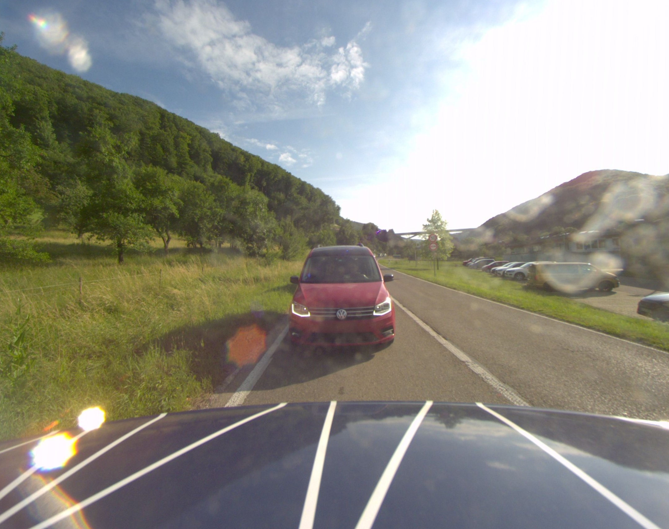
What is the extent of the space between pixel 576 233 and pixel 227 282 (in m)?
55.1

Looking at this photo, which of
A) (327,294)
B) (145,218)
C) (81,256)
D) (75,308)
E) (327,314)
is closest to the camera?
(327,314)

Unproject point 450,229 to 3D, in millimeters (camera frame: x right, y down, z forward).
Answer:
(15332, -4561, 37466)

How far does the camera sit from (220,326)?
19.9 feet

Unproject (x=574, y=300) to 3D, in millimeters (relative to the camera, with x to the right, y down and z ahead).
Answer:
(13932, 2074, 16535)

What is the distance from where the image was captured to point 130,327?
20.7 feet

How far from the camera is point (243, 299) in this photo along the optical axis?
9892mm

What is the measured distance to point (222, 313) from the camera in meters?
8.28

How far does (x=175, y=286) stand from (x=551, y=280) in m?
22.6

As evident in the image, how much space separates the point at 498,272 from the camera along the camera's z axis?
3108 cm

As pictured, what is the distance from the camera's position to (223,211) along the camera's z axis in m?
26.4

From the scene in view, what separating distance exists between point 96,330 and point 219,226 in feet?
70.6

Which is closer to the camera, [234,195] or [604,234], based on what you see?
[234,195]

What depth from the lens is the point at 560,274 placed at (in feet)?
62.4

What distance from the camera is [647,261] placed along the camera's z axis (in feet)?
83.0

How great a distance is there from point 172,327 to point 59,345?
2325 millimetres

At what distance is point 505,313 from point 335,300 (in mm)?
5796

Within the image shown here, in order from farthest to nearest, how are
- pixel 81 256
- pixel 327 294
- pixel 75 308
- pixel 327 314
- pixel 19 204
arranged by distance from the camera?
1. pixel 81 256
2. pixel 19 204
3. pixel 75 308
4. pixel 327 294
5. pixel 327 314

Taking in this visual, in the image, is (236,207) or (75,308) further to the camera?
(236,207)

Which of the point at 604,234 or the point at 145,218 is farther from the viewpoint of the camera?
the point at 604,234

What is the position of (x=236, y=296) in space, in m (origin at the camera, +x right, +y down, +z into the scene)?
(-3.35, 1.08, 9.67)

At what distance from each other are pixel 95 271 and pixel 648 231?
150 ft

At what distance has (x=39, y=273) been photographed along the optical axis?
14.4m
